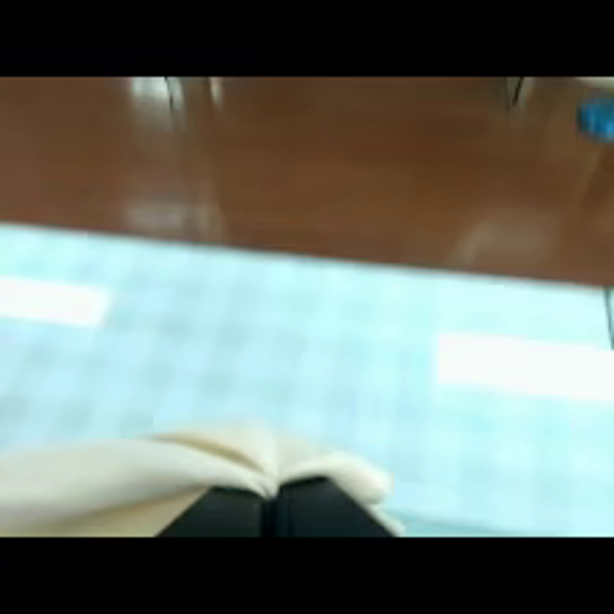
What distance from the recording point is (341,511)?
0.144m
